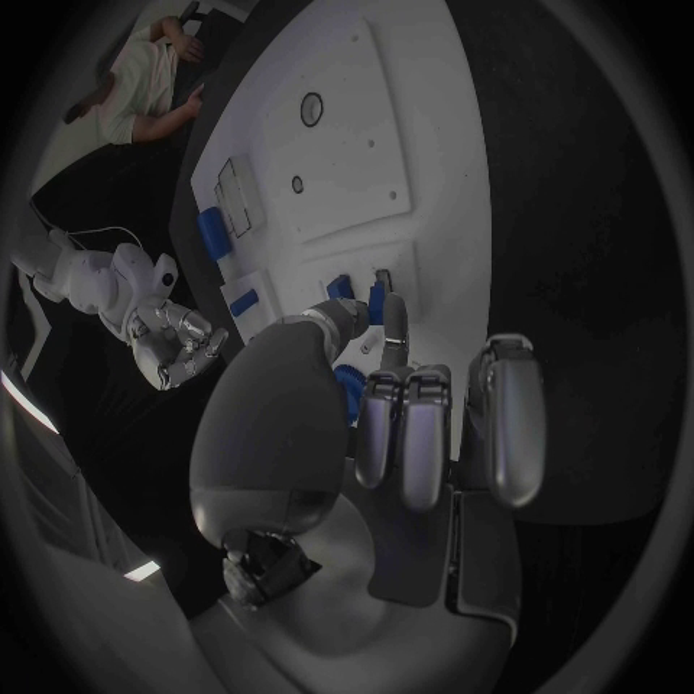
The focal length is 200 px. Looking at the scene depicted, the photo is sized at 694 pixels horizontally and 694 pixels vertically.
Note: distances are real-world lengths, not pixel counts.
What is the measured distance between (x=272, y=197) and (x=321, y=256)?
7.7cm

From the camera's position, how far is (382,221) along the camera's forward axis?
0.131 meters

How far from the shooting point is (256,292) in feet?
0.795

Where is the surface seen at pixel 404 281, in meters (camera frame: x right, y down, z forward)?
(0.040, -0.038, 0.137)

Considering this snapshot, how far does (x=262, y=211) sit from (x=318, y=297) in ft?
0.332

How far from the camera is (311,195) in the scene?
0.457 feet

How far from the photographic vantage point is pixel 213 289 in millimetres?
378

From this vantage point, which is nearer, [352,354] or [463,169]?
[463,169]

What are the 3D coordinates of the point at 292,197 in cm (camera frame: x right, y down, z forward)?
(-5.0, -10.5, 14.8)

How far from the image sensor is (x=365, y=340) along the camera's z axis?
0.184 meters

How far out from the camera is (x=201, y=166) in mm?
199

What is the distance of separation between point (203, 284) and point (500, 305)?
1.867 ft

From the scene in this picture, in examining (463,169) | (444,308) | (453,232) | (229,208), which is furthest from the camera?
(229,208)

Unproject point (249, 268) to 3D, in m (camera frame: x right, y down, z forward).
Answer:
(-0.142, -0.088, 0.246)

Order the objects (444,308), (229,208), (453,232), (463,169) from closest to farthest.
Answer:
1. (463,169)
2. (453,232)
3. (444,308)
4. (229,208)

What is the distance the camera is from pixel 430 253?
12.5 centimetres

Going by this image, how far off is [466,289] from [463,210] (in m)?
0.045

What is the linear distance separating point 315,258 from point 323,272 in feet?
0.050

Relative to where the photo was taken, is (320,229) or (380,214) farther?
(320,229)

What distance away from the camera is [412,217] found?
0.390ft

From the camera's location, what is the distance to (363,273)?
0.501 ft

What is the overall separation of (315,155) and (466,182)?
107mm

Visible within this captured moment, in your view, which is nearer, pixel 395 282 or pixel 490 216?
pixel 490 216
